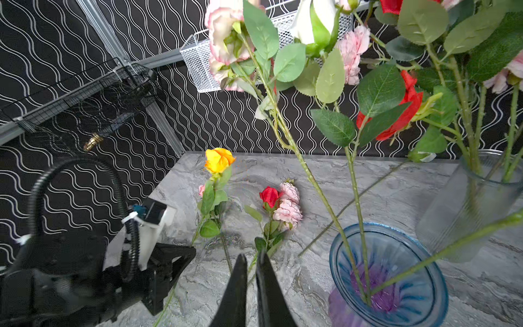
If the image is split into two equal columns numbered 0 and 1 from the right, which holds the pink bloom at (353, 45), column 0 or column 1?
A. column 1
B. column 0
B
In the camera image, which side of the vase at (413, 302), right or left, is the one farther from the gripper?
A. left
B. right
B
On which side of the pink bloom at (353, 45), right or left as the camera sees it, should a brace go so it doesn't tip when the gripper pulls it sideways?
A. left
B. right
A
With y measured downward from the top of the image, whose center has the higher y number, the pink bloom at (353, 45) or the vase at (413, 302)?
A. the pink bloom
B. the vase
B
